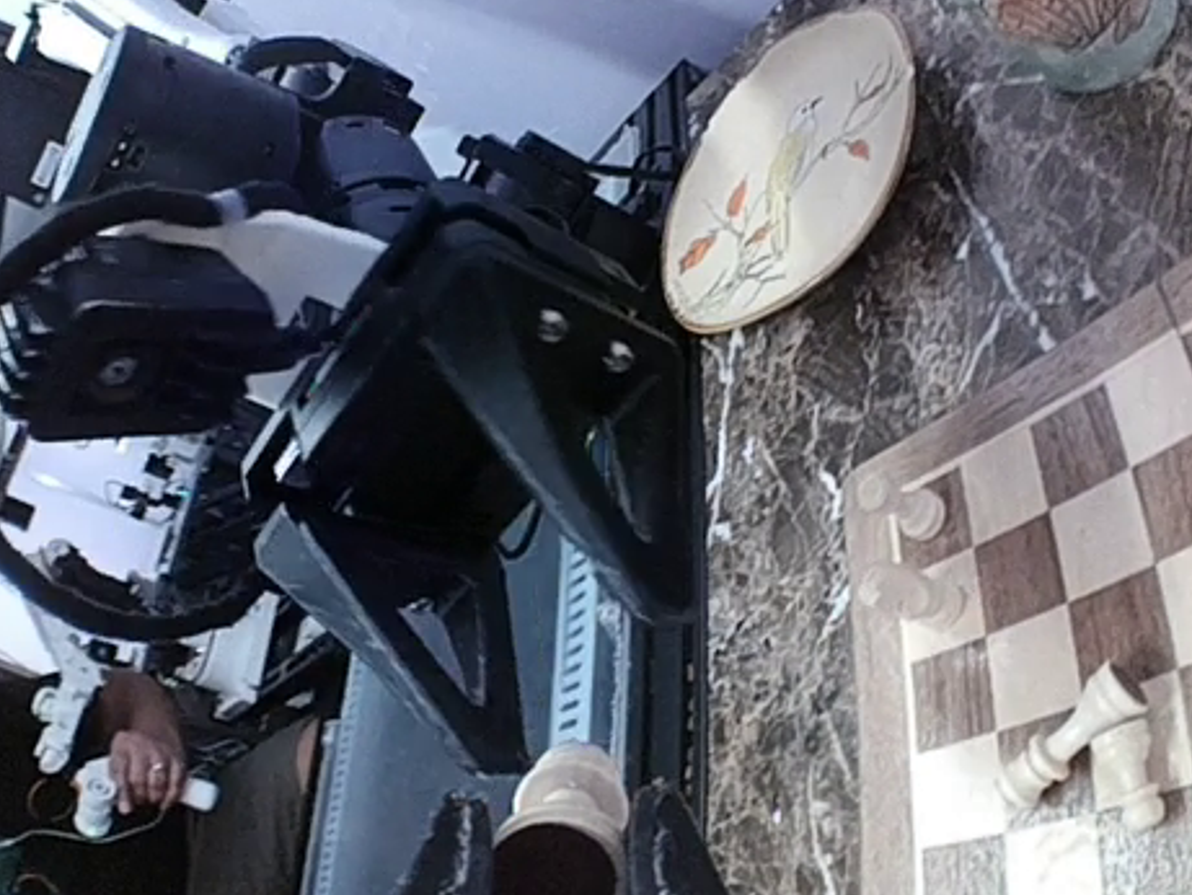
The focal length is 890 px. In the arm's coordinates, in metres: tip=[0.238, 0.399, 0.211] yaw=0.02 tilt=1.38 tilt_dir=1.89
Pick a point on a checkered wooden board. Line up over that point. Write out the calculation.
Checkered wooden board: at (1115, 526)
Where the gripper would land: (1156, 862)
Offset right in the image ≈ 0.020 m (measured parallel to the ground, though from here the point appears left of the landing spot)
Offset up in the image ≈ 0.094 m
Image right, in the arm's axes = (cos(yaw), sin(yaw)) = (cos(0.02), sin(0.02)) = (1.000, 0.020)
Image up, in the arm's axes = (-sin(yaw), cos(yaw)) = (-0.020, 1.000)
Move = offset right × image right + offset up × image up = 0.020 × (1.000, 0.020) + 0.094 × (-0.020, 1.000) = (0.018, 0.094) m
Target = tip + move = (0.238, 0.399) + (0.018, 0.094) = (0.256, 0.493) m
Length of the move = √(0.018² + 0.094²) = 0.096 m
Already lined up (within 0.02 m)? 0.096 ≥ 0.02, so no
